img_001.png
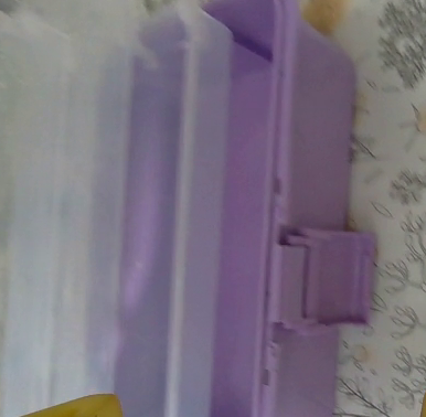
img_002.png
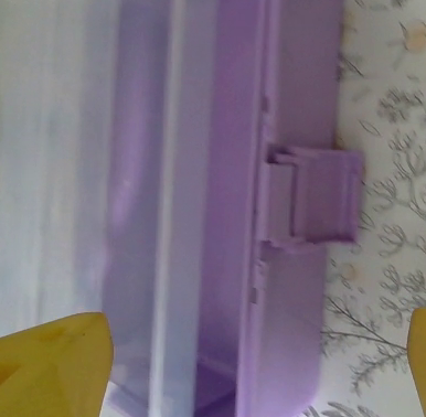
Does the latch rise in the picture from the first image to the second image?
yes
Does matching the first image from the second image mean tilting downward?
no
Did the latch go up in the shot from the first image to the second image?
yes
